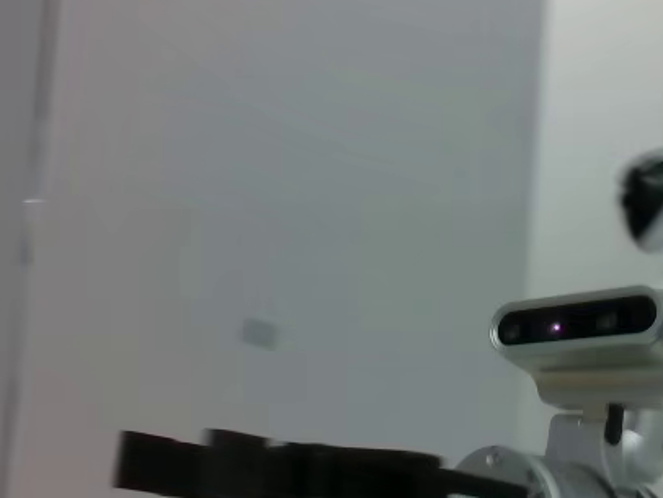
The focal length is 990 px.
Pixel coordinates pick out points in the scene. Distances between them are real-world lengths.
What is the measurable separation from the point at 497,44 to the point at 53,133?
0.366m

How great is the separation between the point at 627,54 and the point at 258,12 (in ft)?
7.637

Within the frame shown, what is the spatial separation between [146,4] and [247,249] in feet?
0.726

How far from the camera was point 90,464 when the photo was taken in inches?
31.13

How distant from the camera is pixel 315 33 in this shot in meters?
0.802

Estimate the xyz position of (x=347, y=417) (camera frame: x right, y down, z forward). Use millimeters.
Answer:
(12, 130, 762)

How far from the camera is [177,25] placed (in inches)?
32.34

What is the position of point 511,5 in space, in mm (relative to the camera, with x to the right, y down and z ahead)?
(139, -188, 778)

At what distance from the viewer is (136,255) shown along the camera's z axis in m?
0.805

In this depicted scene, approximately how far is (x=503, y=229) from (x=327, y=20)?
21.9 centimetres

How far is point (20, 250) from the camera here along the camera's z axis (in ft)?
2.672

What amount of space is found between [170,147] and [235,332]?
0.160 m

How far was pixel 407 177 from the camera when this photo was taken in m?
0.776

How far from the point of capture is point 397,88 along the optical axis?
786 millimetres

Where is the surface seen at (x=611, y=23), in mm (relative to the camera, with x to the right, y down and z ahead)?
(816, -657, 2938)

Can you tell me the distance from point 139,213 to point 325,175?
15.5 cm

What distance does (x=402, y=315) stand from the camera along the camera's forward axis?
0.764m

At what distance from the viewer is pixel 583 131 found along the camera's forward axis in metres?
2.905
